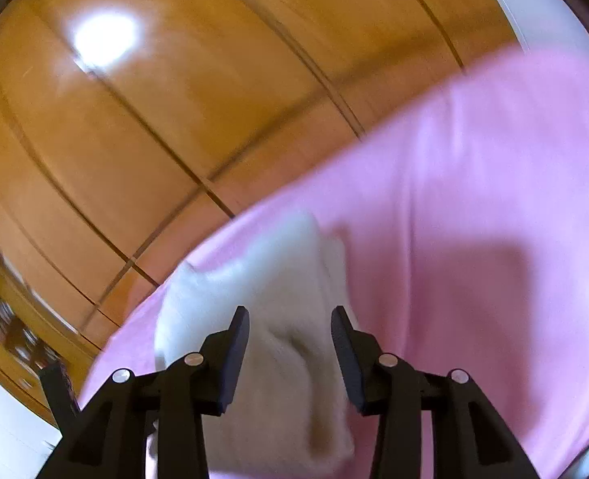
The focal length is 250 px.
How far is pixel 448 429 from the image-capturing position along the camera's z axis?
48mm

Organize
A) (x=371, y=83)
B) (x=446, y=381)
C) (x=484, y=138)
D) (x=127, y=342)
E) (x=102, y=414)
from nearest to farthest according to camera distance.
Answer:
(x=102, y=414)
(x=446, y=381)
(x=484, y=138)
(x=371, y=83)
(x=127, y=342)

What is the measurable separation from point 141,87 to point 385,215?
0.592 m

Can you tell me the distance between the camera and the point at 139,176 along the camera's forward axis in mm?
545

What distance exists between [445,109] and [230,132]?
456mm

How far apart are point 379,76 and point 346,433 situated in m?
0.620

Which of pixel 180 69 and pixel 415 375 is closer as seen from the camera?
pixel 415 375

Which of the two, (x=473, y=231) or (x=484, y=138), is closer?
(x=473, y=231)

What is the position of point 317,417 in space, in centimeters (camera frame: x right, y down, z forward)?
(1.8, 12.7, 14.5)

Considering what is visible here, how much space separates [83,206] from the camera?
1.846 feet

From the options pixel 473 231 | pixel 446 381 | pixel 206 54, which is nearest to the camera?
pixel 446 381

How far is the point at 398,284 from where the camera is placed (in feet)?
0.653

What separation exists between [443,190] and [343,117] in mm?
350

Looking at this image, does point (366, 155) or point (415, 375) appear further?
point (366, 155)

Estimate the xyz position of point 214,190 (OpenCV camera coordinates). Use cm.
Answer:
(-19.6, -12.2, 58.5)

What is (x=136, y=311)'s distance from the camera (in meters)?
0.717

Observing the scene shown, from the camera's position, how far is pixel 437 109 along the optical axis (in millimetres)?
386

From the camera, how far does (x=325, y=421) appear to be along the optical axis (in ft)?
0.460

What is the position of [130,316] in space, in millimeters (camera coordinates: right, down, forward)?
(-602, 274, 737)

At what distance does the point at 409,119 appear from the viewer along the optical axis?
438 mm

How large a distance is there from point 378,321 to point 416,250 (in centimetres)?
7.7

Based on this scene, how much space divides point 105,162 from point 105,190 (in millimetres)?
85

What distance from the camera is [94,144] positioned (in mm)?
475
